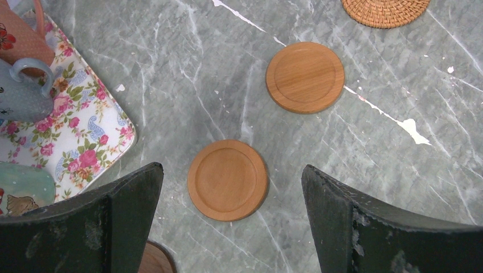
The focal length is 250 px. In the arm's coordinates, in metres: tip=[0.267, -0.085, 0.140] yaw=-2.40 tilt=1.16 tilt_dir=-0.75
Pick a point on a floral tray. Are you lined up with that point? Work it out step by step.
Floral tray: at (74, 143)
Going straight down, the gripper lands at: (256, 184)
Error right in the picture ≈ -0.238 m
Error up in the picture ≈ 0.053 m
Picture right, in the arm's axes = (cos(yaw), sin(yaw)) = (cos(-2.40), sin(-2.40)) = (-0.737, -0.675)
Picture up, in the arm's axes = (-sin(yaw), cos(yaw)) = (0.675, -0.737)
Move = error right × picture right + error up × picture up = -0.238 × (-0.737, -0.675) + 0.053 × (0.675, -0.737) = (0.211, 0.122) m
Goal = tip + move = (0.267, -0.085) + (0.211, 0.122) = (0.478, 0.037) m
Distance to move = √(0.211² + 0.122²) = 0.244 m
Lined up (within 0.02 m)? 0.244 ≥ 0.02, so no
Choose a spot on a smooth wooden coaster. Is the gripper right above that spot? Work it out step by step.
Smooth wooden coaster: at (306, 68)
Going straight down, the gripper lands at: (256, 184)
Error right in the picture ≈ 0.061 m
Error up in the picture ≈ 0.133 m
Picture right, in the arm's axes = (cos(yaw), sin(yaw)) = (cos(-2.40), sin(-2.40)) = (-0.737, -0.675)
Picture up, in the arm's axes = (-sin(yaw), cos(yaw)) = (0.675, -0.737)
Move = error right × picture right + error up × picture up = 0.061 × (-0.737, -0.675) + 0.133 × (0.675, -0.737) = (0.045, -0.139) m
Goal = tip + move = (0.267, -0.085) + (0.045, -0.139) = (0.312, -0.224) m
Distance to move = √(0.045² + (-0.139)²) = 0.146 m
Lined up (within 0.02 m)? 0.146 ≥ 0.02, so no
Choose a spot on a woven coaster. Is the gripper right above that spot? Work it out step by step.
Woven coaster: at (379, 13)
Going straight down, the gripper lands at: (256, 184)
Error right in the picture ≈ 0.150 m
Error up in the picture ≈ 0.199 m
Picture right, in the arm's axes = (cos(yaw), sin(yaw)) = (cos(-2.40), sin(-2.40)) = (-0.737, -0.675)
Picture up, in the arm's axes = (-sin(yaw), cos(yaw)) = (0.675, -0.737)
Move = error right × picture right + error up × picture up = 0.150 × (-0.737, -0.675) + 0.199 × (0.675, -0.737) = (0.024, -0.248) m
Goal = tip + move = (0.267, -0.085) + (0.024, -0.248) = (0.291, -0.333) m
Distance to move = √(0.024² + (-0.248)²) = 0.249 m
Lined up (within 0.02 m)? 0.249 ≥ 0.02, so no
